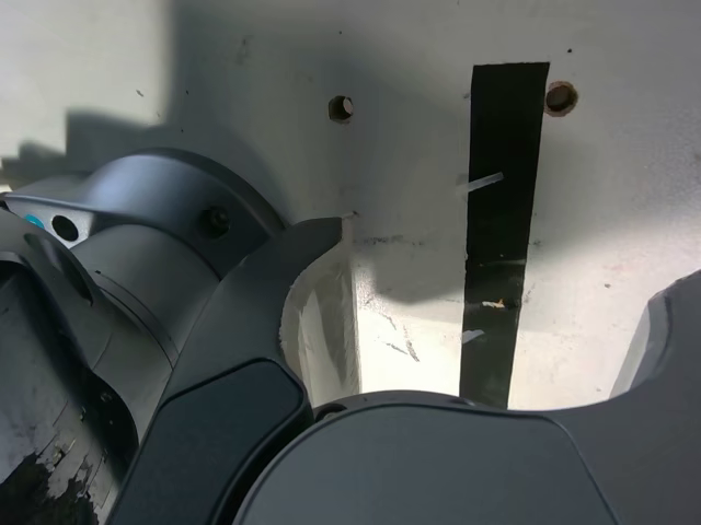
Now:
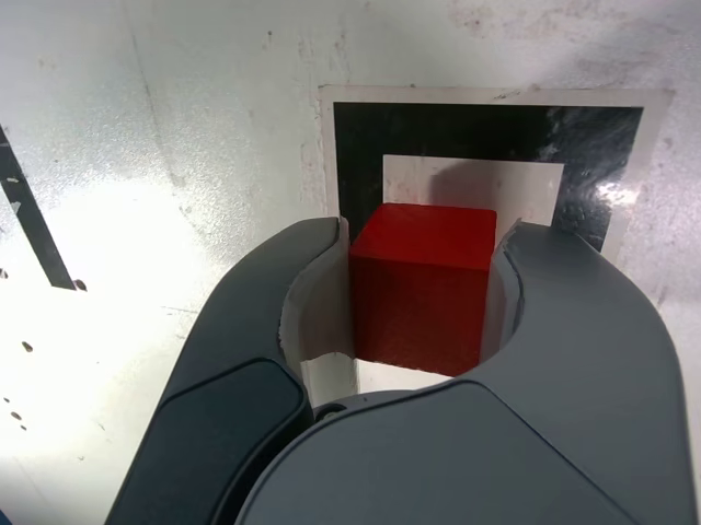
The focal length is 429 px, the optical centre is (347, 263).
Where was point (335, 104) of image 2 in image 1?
out of view
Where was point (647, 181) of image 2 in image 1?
out of view
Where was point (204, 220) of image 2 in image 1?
out of view
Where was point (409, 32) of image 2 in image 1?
out of view
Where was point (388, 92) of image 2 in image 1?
out of view
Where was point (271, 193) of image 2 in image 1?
out of view
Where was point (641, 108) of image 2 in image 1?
out of view
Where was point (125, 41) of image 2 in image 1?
out of view
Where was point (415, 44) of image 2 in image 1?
out of view
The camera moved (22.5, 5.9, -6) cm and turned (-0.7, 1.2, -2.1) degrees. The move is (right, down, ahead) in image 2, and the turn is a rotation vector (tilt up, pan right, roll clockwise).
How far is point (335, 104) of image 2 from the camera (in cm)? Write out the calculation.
Match in image 1: out of view, so can't triangulate
Depth: about 15.2 cm
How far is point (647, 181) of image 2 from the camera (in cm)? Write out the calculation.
Match in image 1: out of view, so can't triangulate
Depth: about 13.4 cm
